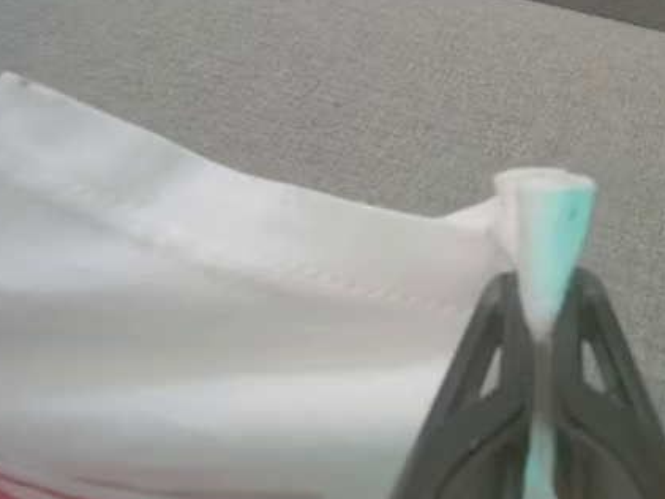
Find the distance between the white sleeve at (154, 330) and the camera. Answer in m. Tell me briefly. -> 0.120 m or so.
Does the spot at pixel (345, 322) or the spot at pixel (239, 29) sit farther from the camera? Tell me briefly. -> It's the spot at pixel (239, 29).
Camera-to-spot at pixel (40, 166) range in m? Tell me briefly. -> Around 0.127 m.
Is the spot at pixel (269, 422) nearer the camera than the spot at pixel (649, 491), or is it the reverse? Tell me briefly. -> The spot at pixel (649, 491) is the nearer one.
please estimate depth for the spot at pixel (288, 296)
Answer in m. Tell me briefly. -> Around 0.113 m.
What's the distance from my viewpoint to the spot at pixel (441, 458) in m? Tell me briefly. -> Maybe 0.072 m.
